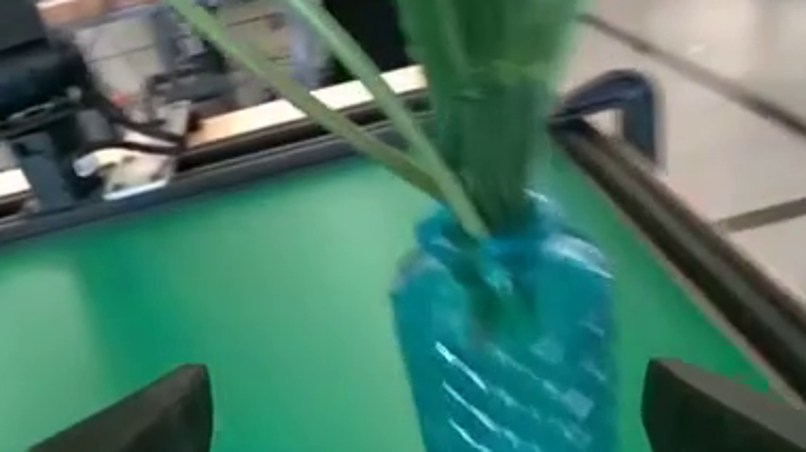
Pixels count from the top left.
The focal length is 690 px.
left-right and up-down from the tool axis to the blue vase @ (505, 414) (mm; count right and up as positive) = +28, -40
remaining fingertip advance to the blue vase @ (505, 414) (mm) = 60
